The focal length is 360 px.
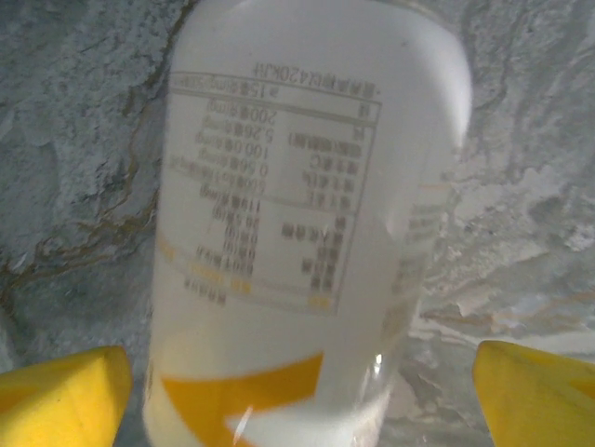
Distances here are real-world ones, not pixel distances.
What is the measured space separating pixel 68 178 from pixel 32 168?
1.8cm

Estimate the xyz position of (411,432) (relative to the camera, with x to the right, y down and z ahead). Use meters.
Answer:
(0.043, 0.079, 0.136)

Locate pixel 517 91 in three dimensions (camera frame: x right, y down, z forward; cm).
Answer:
(6.7, -4.0, 11.0)

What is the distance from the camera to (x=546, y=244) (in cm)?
11.6

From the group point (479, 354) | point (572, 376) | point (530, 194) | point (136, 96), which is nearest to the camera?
point (572, 376)

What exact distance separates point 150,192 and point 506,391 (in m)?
0.130

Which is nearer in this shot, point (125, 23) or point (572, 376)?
point (572, 376)

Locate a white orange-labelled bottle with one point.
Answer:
(297,233)

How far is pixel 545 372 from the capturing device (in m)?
0.072

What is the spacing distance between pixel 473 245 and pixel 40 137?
0.170 meters

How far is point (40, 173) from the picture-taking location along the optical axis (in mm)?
149

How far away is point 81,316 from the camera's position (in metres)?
0.157

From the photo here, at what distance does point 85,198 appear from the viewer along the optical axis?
0.481 ft

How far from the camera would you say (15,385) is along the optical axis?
0.071m

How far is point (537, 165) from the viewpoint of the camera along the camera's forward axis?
112 mm

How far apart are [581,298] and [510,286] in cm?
2.1

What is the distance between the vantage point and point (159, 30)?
0.129 meters

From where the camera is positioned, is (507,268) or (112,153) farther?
(112,153)
